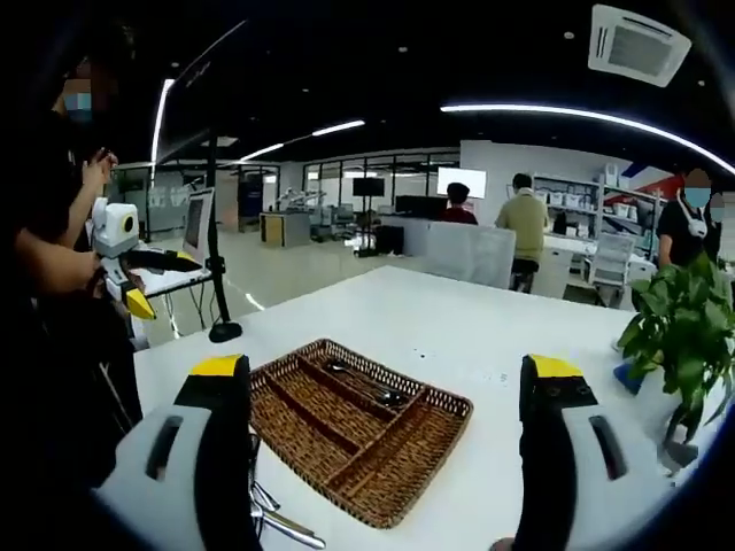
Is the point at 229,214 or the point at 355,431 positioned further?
the point at 229,214

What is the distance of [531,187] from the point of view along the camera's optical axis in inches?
74.14

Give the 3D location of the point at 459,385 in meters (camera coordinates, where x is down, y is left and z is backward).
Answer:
(0.265, -0.161, -0.423)

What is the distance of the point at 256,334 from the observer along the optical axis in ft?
1.862

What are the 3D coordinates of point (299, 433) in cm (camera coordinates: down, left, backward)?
(28.5, 13.0, -29.3)

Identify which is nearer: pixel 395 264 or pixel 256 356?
pixel 256 356

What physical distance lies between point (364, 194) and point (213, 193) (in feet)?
12.688

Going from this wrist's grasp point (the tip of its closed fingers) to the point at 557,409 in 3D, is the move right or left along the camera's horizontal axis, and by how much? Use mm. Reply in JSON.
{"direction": "right", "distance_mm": 48}

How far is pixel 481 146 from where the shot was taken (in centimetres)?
452.5

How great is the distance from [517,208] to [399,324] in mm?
1764

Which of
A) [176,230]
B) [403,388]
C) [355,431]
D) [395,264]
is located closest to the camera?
[355,431]

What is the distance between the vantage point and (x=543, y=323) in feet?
2.107

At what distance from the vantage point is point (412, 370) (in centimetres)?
47.8

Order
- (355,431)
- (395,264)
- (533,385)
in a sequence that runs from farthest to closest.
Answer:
(395,264) → (355,431) → (533,385)

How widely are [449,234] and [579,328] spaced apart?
74.1cm

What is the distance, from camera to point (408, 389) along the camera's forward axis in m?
0.387

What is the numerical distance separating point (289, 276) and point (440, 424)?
3.369 m

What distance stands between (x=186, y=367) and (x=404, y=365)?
20.20 inches

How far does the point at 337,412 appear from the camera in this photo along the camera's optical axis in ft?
1.145

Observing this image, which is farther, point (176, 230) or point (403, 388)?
point (176, 230)

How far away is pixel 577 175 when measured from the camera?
11.069 feet

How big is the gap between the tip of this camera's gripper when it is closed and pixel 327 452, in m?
0.287

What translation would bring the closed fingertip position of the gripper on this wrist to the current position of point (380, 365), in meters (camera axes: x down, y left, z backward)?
(0.155, 0.011, -0.299)

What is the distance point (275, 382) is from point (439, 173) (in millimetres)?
2905

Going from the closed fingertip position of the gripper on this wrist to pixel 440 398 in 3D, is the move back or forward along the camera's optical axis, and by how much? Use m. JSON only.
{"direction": "forward", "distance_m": 0.229}

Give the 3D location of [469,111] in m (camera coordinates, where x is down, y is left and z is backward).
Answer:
(-2.552, -1.575, -3.580)

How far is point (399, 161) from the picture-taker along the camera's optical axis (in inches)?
227.10
